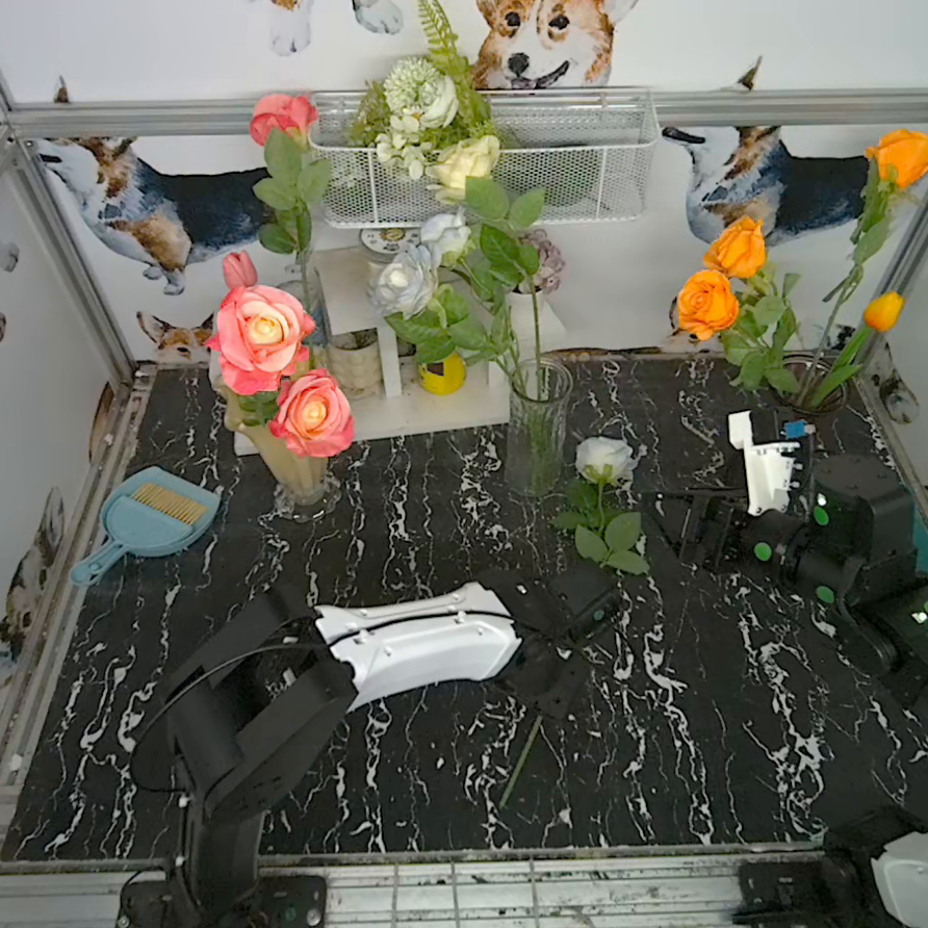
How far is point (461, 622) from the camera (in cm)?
58.7
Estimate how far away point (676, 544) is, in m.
0.68
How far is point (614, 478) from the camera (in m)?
1.07
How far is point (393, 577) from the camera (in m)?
0.99
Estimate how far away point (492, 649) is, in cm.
59.7
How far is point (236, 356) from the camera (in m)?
0.61
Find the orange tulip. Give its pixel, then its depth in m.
(884, 310), 0.857 m
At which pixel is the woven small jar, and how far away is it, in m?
(355, 357), 1.136 m
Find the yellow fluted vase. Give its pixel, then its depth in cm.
(305, 492), 104.0 cm
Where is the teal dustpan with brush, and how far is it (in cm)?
(152, 512), 104.6 cm
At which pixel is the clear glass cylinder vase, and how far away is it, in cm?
(538, 395), 99.9 cm
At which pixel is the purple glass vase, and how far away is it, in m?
(805, 385), 0.950 m
